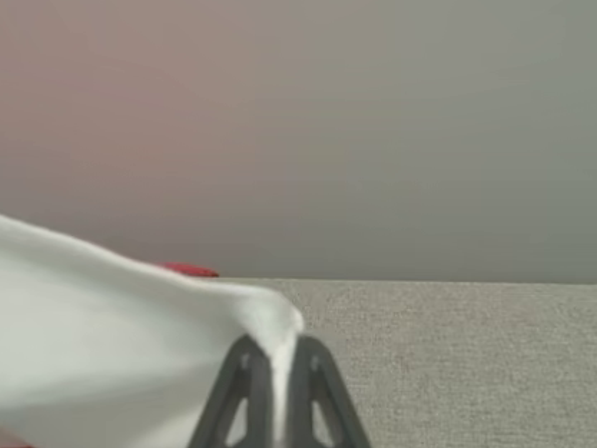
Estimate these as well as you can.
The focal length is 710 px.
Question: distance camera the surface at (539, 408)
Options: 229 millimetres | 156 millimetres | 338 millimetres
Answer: 229 millimetres

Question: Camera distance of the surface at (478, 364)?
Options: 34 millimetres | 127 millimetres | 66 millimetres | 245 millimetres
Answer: 245 millimetres

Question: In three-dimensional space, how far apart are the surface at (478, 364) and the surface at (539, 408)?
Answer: 25 millimetres

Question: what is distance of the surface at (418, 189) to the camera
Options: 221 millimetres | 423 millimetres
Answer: 423 millimetres

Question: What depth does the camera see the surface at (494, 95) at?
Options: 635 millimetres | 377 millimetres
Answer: 377 millimetres

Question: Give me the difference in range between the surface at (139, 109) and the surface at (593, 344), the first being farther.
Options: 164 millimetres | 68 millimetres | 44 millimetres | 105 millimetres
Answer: 164 millimetres

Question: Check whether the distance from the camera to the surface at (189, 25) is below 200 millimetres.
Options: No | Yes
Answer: No

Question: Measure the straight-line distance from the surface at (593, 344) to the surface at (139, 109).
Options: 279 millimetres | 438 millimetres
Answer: 279 millimetres

